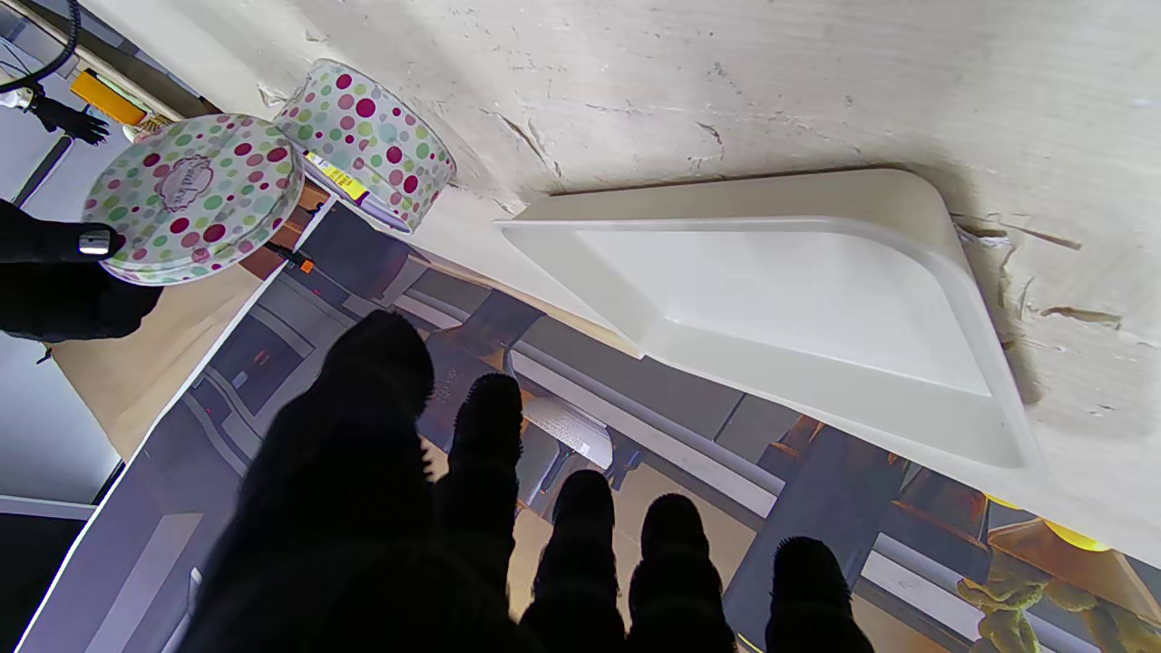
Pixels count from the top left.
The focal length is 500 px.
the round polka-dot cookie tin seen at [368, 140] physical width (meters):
0.066
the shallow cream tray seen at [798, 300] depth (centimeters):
29.9
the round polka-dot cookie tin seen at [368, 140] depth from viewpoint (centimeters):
36.2
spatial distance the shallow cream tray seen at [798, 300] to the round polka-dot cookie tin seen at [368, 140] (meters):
0.316
